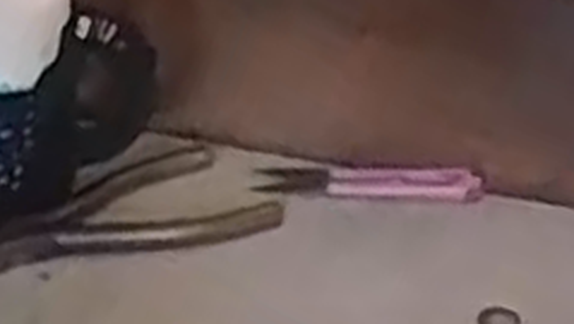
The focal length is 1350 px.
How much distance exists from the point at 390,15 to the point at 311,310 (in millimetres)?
163

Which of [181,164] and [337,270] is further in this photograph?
[181,164]

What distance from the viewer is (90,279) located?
530mm

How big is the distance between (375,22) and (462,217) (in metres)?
0.100

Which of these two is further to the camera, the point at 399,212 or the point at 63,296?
the point at 399,212

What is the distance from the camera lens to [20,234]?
1.808 feet

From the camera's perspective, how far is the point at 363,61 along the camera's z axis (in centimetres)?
63.0

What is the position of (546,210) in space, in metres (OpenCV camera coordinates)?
(0.114, 0.021, 0.588)

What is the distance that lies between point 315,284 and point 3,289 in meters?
0.122

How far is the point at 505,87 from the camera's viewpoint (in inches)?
23.96

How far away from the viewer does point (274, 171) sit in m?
0.613

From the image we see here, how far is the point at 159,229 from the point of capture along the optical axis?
561 mm

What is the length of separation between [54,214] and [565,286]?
0.696 ft

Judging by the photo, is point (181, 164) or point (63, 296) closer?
point (63, 296)

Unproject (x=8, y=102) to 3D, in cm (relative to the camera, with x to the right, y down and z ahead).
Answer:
(-11.1, -2.4, 54.6)

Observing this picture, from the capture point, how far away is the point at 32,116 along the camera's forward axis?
55.2cm

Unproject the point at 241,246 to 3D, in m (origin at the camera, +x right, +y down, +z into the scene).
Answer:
(-0.018, 0.034, 0.548)

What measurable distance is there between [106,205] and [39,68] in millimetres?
65

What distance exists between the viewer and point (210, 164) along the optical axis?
61.3cm

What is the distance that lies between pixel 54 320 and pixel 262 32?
0.201 metres

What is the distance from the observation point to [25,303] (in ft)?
1.729
